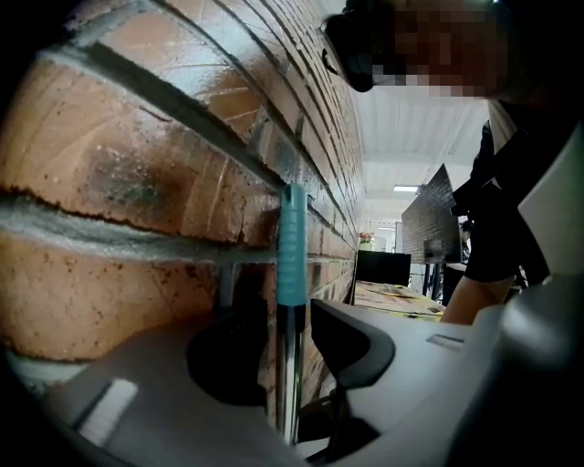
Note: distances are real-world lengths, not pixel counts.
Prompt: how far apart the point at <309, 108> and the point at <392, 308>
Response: Roughly 568 mm.

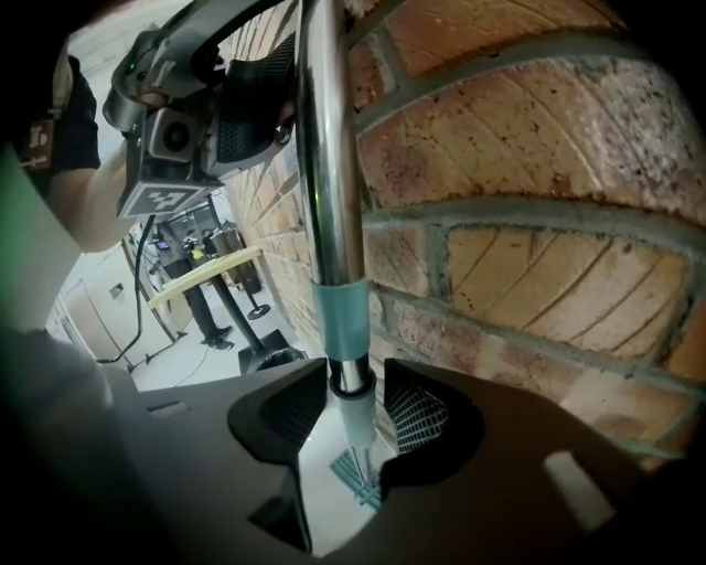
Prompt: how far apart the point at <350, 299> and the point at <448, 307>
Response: Roughly 59 mm.

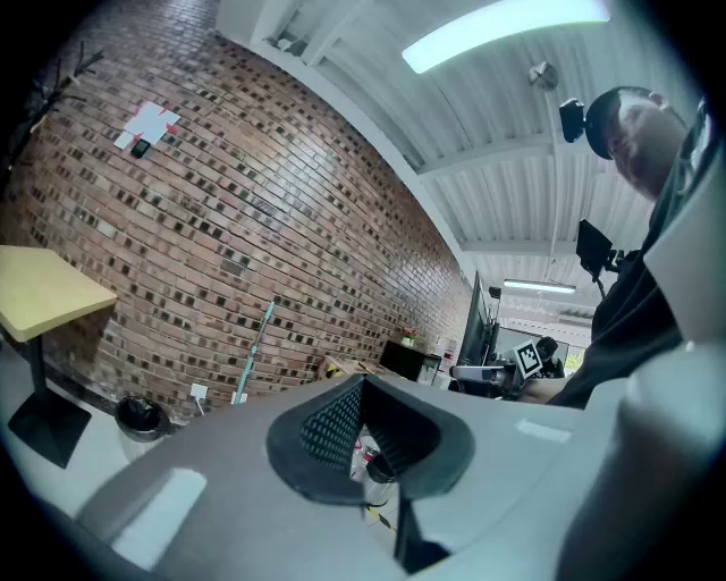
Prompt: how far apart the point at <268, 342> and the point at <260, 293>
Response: Roughly 291 mm.

